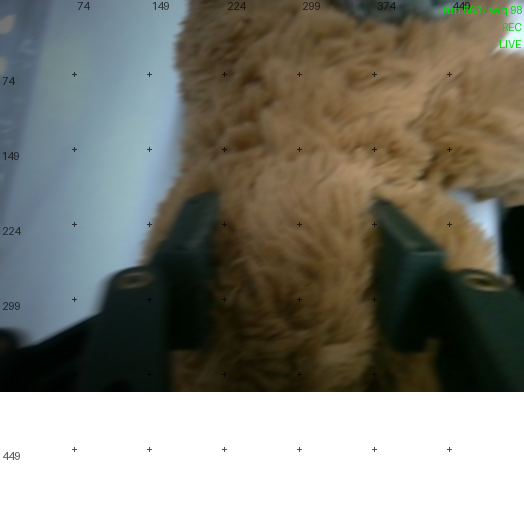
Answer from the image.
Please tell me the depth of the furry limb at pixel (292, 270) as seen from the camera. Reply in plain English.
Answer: About 8.7 centimeters from the camera.
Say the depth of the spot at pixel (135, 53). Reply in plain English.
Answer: 24.1 centimeters.
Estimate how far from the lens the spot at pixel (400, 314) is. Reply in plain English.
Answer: I'd say 7.7 centimeters.
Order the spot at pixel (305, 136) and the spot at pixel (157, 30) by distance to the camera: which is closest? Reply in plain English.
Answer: The spot at pixel (305, 136), by the look of it.
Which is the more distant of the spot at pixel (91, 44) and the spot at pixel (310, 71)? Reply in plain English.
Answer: I'd go with the spot at pixel (91, 44).
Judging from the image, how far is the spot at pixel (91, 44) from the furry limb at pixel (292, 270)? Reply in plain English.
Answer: approx 23.8 centimeters
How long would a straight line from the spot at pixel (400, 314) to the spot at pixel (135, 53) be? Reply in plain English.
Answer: About 23.7 centimeters apart.
